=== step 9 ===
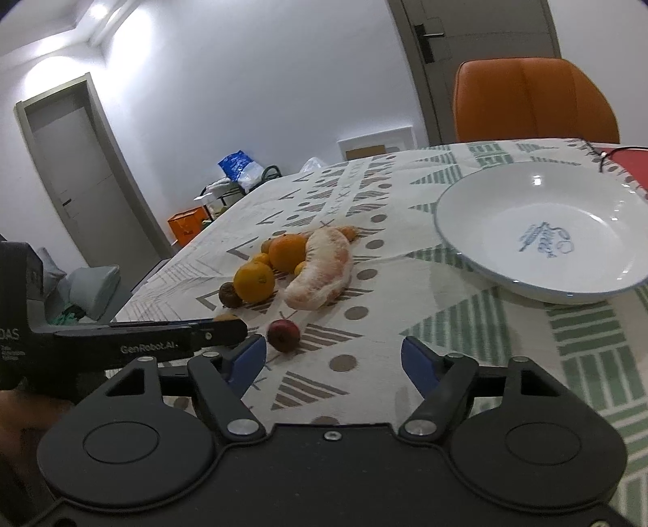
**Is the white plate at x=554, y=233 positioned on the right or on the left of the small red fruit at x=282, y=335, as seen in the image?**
right

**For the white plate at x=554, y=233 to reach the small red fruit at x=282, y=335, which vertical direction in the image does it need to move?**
down

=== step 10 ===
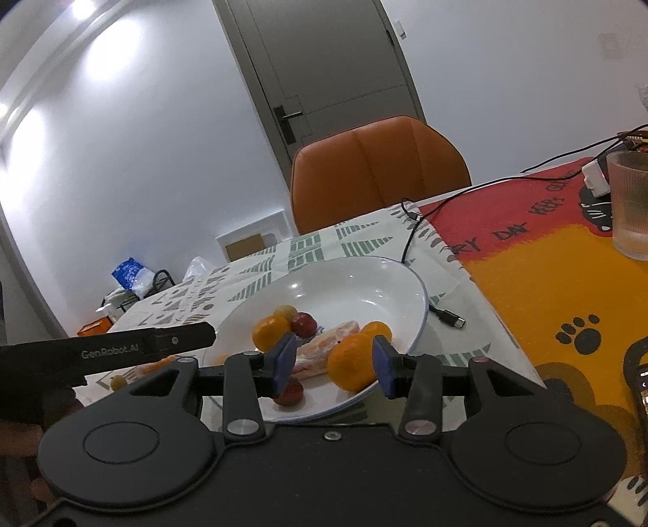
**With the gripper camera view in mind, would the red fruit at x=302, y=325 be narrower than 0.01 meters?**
no

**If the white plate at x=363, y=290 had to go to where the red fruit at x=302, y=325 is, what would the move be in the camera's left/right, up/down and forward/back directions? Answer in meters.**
left: 0.058; down: 0.031; back: 0.022

